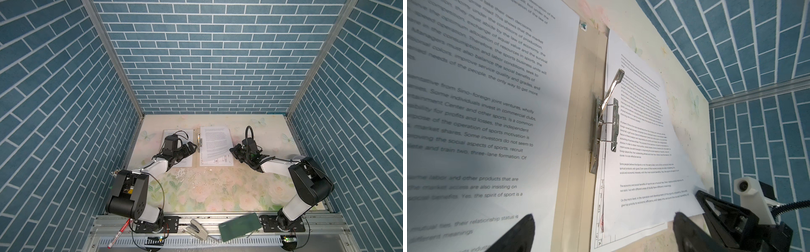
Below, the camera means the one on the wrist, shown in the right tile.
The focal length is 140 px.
Along where the gripper points, the separation between its tips and the raised clip at (608, 122) is 119mm.
To face the raised clip at (608, 122) head-on, the hand should translate 10mm right and 17mm up.
